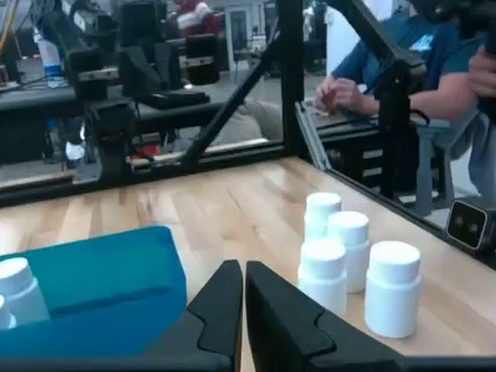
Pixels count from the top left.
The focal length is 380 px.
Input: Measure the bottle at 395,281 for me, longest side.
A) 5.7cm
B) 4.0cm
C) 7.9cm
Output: C
